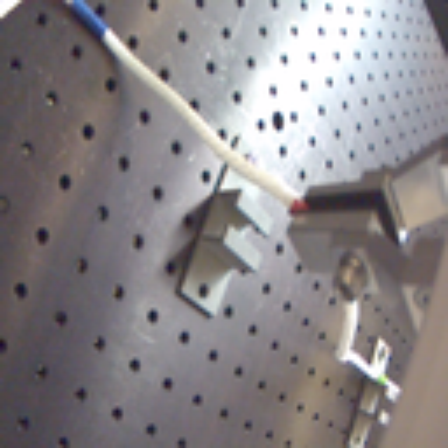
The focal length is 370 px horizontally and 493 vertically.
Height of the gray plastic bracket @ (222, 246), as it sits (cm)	2.9
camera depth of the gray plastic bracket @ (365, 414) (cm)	33.7
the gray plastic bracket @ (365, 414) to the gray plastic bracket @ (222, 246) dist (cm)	23.2
